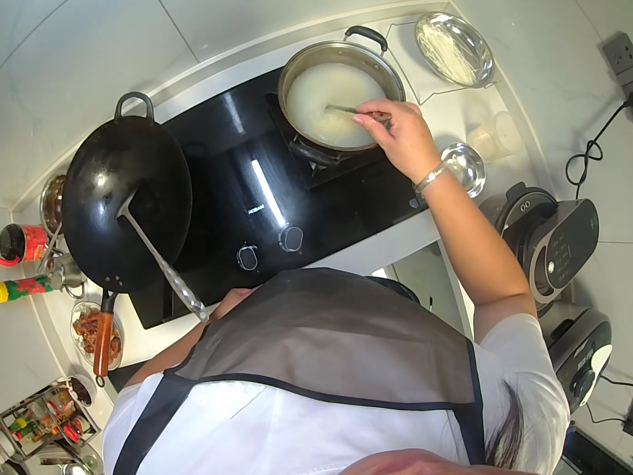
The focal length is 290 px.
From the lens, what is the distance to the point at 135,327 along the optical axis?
0.58 metres

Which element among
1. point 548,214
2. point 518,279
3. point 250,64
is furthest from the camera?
point 250,64

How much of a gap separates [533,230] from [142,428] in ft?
2.20

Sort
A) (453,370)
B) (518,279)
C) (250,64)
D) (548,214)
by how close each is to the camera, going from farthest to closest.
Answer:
(250,64)
(548,214)
(518,279)
(453,370)

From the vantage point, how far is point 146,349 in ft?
1.89

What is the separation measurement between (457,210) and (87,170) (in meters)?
0.68

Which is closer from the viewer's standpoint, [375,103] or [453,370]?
[453,370]

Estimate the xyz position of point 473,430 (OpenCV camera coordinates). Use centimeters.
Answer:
(13.4, 15.9, 16.9)

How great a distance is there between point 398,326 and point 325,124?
1.224 feet

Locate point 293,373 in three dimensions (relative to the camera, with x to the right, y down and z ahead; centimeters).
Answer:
(-1.8, 11.6, 22.4)

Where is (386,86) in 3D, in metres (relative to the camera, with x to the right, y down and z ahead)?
(0.135, -0.278, 0.468)

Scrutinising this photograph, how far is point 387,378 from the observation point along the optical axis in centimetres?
22.2

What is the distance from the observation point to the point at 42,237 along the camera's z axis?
504mm

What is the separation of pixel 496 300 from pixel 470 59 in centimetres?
60.7

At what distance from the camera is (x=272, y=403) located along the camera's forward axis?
0.20m

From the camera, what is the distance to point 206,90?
22.11 inches

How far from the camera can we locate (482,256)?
32.8 cm

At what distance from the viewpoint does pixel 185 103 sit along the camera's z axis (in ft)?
1.85

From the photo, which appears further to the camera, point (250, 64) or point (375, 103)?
point (250, 64)

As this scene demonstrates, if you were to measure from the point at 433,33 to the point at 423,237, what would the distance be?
1.712 ft

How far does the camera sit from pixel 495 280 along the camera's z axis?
1.047 ft

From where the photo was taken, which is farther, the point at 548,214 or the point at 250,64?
the point at 250,64

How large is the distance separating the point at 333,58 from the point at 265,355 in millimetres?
504
